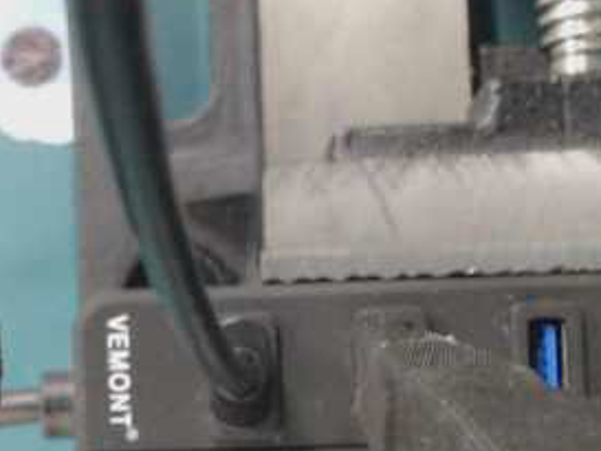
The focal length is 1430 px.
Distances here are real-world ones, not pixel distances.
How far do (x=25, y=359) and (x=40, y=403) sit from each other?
1.98 inches

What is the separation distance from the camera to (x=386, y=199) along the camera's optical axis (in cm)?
20.2

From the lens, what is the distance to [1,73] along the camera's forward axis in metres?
0.26

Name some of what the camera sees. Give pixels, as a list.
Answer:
- USB [241, 368]

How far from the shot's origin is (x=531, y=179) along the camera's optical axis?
0.20 m

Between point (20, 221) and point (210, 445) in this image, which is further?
point (20, 221)

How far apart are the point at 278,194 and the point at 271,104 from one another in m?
0.03

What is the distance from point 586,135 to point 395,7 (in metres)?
0.04

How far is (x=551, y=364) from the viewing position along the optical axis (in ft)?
0.66

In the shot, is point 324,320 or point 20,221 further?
point 20,221

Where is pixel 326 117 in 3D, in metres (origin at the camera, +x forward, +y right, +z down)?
(0.229, 0.004, -0.017)

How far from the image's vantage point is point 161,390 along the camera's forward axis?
0.642 feet

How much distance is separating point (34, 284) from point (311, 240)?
0.07m

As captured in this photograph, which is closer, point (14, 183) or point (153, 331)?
point (153, 331)

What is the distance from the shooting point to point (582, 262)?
20.4 cm

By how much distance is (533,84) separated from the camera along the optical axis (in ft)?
0.69

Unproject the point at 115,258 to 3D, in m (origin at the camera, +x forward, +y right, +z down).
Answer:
(0.245, -0.032, 0.006)

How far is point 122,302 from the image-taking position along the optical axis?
197 millimetres
